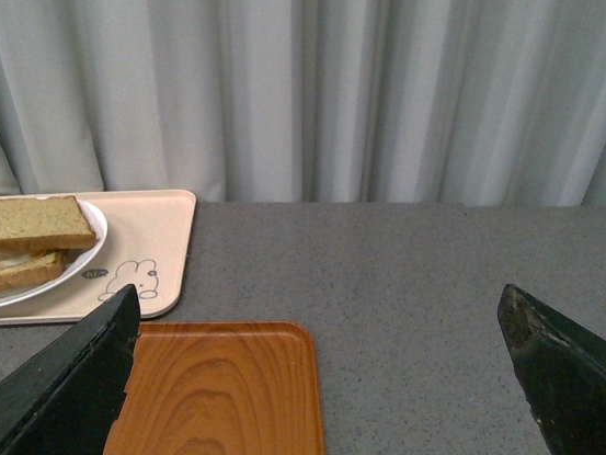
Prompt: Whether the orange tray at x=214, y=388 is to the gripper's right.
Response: no

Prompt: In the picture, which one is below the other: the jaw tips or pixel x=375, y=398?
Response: Pixel x=375, y=398 appears below the jaw tips in the picture.

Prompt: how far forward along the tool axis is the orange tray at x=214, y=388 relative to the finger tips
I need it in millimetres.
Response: Around 179 millimetres forward.

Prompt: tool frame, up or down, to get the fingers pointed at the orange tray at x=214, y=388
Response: Move down.

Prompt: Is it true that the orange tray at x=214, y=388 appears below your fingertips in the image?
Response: Yes.

